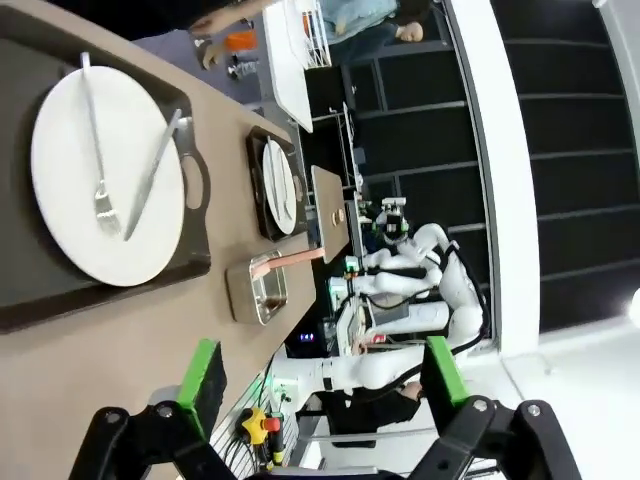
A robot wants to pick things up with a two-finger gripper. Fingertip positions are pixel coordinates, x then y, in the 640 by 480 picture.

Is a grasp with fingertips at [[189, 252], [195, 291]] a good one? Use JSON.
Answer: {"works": true}

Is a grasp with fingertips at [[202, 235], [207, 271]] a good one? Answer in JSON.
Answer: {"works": false, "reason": "off_balance"}

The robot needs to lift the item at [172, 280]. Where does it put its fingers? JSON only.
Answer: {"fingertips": [[184, 264], [188, 284]]}

